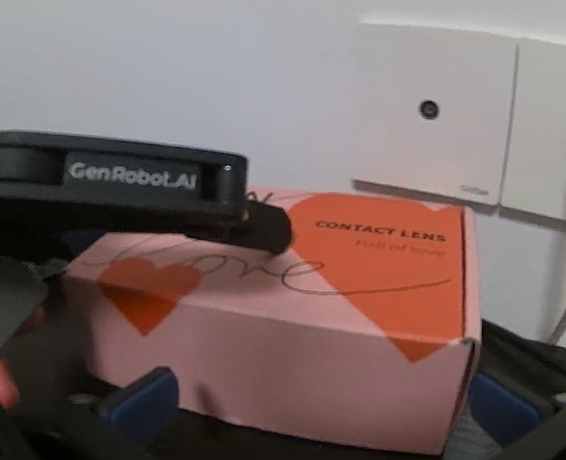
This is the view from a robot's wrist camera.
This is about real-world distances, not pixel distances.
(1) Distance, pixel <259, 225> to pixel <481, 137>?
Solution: about 12.8 cm
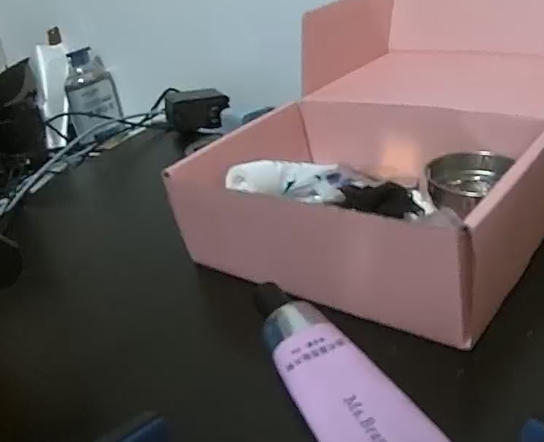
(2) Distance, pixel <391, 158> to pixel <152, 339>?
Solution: about 17.9 cm
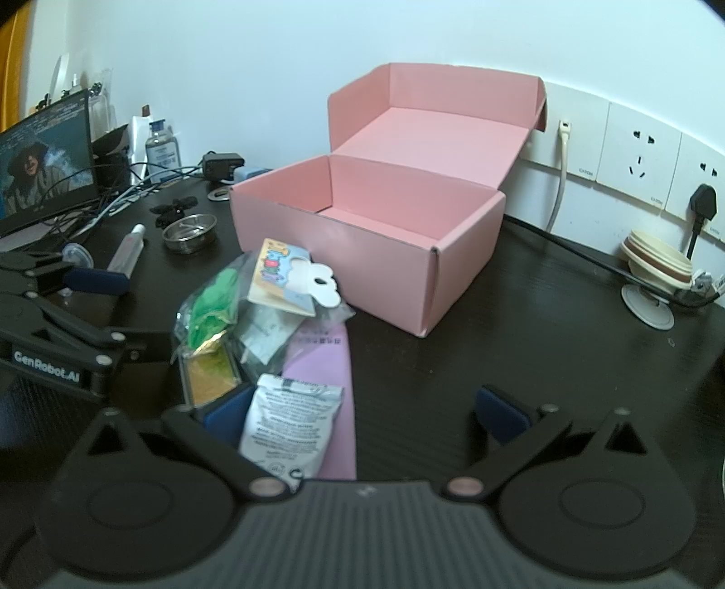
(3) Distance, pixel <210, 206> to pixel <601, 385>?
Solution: about 42.2 cm
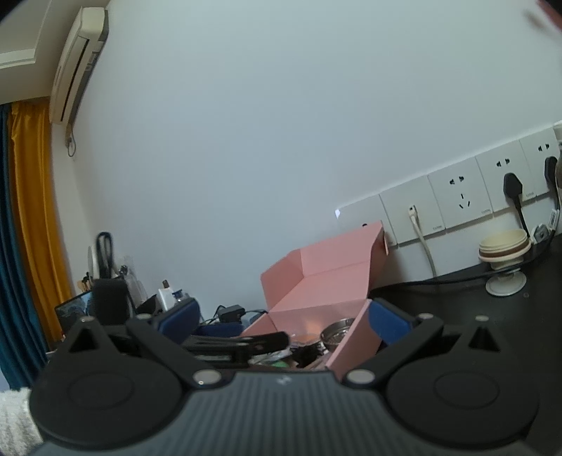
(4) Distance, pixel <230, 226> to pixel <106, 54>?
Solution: about 117.8 cm
